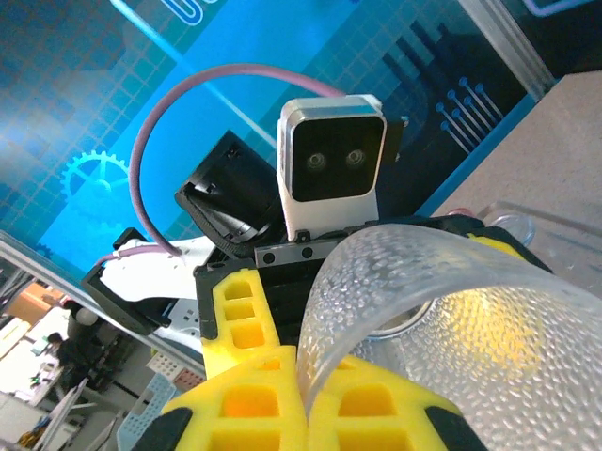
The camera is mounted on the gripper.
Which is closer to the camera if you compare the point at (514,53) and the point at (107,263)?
the point at (107,263)
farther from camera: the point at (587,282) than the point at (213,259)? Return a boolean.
true
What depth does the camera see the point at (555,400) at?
0.105 m
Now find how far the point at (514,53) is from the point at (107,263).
0.885 m
